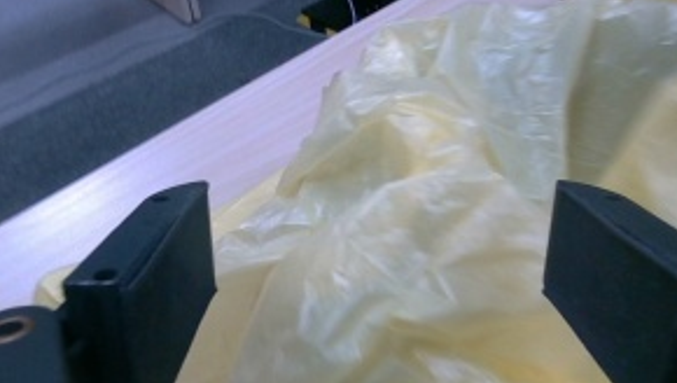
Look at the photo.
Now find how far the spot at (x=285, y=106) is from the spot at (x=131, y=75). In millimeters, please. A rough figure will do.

1227 mm

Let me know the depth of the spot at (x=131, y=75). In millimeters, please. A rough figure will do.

1520 mm

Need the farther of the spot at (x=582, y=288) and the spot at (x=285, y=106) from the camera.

The spot at (x=285, y=106)

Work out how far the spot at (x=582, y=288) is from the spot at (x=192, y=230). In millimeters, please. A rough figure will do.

70 mm

